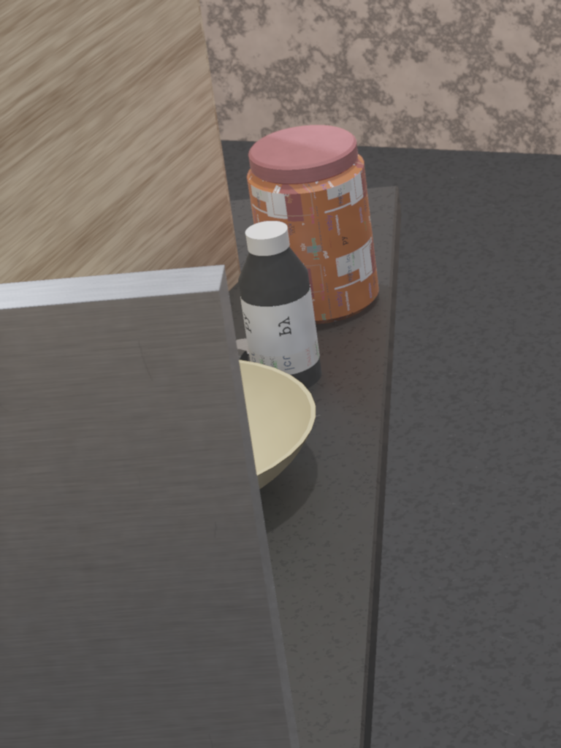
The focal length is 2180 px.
Between the bottle located at (278, 304) and the surface at (375, 199), how much farther out is the latter in m? Answer in a sentence.
With the bottle located at (278, 304) set to zero depth, the surface at (375, 199) sits at 0.32 metres.
Determine the additional camera distance of the surface at (379, 189) over the jar located at (319, 212). Answer in m. Answer in a sentence.
The range offset of the surface at (379, 189) beyond the jar located at (319, 212) is 0.26 metres.
Give me the depth of the surface at (307, 165). Answer in m. Answer in a sentence.
The distance from the camera to the surface at (307, 165) comes out to 1.61 metres.
Camera distance of the surface at (289, 299) in m? Answer in a sentence.
Looking through the camera, the surface at (289, 299) is about 1.55 metres away.
I need to know: is the surface at (191, 163) over 4 metres from the camera? Answer yes or no.
no
From where this photo was taken, how far away is the surface at (372, 262) in m? Answer in a sentence.
Measured from the camera, the surface at (372, 262) is 1.68 metres away.
